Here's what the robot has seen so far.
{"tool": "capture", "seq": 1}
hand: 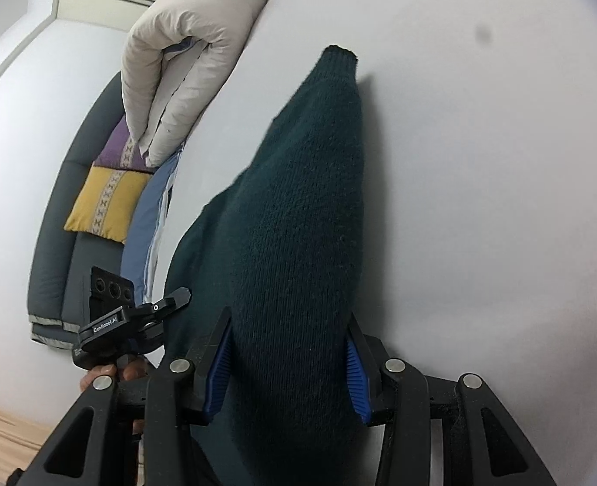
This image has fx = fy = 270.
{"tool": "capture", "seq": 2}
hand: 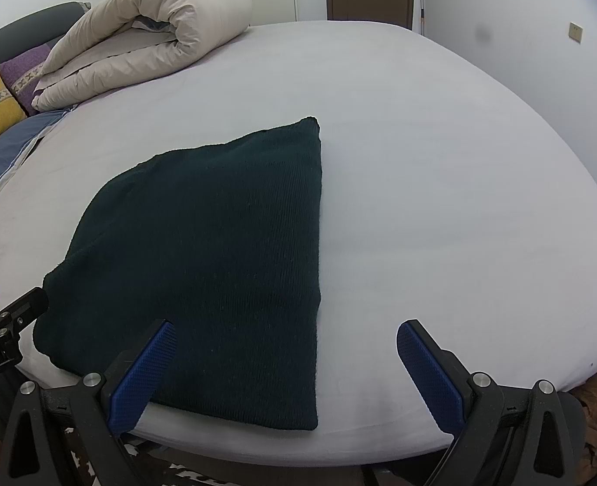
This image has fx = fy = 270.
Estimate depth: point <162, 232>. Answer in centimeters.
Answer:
19.1 centimeters
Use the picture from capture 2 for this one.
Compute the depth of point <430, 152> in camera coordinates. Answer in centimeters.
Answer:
24.7 centimeters
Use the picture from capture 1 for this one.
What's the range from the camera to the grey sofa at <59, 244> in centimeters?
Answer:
107.5 centimeters
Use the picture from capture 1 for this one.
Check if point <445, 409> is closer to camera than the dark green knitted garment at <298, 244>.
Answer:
Yep
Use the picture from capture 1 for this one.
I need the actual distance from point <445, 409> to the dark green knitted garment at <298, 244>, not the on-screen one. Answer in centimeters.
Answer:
7.8 centimeters
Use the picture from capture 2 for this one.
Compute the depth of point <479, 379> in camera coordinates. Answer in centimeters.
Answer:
6.6 centimeters
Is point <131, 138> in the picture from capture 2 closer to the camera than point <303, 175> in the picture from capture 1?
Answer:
Nope
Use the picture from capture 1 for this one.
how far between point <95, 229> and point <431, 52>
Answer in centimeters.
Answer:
154.0 centimeters
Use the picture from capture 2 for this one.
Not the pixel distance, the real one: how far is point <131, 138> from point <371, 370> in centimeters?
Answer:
41.0 centimeters
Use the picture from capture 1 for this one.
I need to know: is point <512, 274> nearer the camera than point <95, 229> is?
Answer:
Yep
